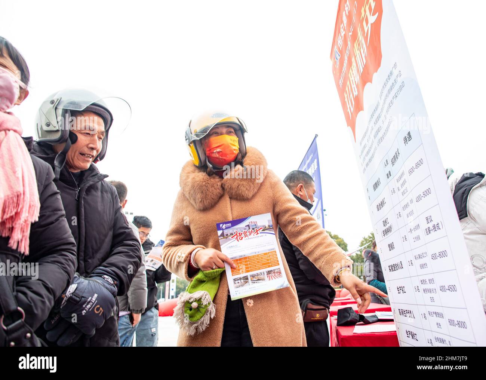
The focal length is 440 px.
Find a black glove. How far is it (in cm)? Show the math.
Position in the image: (83, 308)
Endpoints: (53, 341), (110, 278)
Size in the image = sqrt((110 - 53)**2 + (341 - 278)**2) = 85 px
True size ~ 27.0 cm
Distance from the camera = focal length * true size / size in the image = 440 * 27.0 / 85 = 139.8 cm
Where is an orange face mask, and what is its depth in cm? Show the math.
Position in the image: (222, 149)
Endpoints: (207, 158), (237, 141)
Size in the image = sqrt((237 - 207)**2 + (158 - 141)**2) = 34 px
True size ~ 14.7 cm
Distance from the camera = focal length * true size / size in the image = 440 * 14.7 / 34 = 190.2 cm
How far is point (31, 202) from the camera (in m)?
1.282
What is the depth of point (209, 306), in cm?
163.5
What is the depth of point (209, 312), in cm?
162.6
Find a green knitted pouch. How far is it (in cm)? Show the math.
Position in the image: (197, 302)
Endpoints: (185, 332), (213, 269)
Size in the image = sqrt((213 - 185)**2 + (332 - 269)**2) = 69 px
True size ~ 25.9 cm
Distance from the camera = focal length * true size / size in the image = 440 * 25.9 / 69 = 165.2 cm
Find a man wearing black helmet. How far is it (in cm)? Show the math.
Position in the image: (86, 220)
Endpoints: (74, 92), (98, 344)
Size in the image = sqrt((98 - 74)**2 + (344 - 92)**2) = 253 px
True size ~ 88.8 cm
Distance from the camera = focal length * true size / size in the image = 440 * 88.8 / 253 = 154.4 cm
